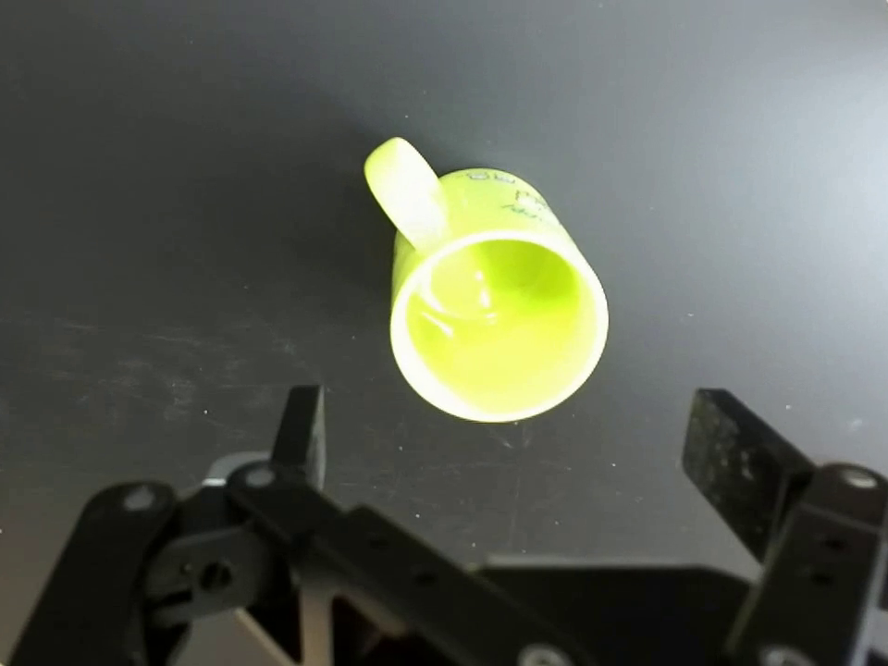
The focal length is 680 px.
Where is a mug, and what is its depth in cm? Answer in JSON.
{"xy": [500, 313], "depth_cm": 35.2}
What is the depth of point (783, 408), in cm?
39.5
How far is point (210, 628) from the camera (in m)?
0.499
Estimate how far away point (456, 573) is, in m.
0.086
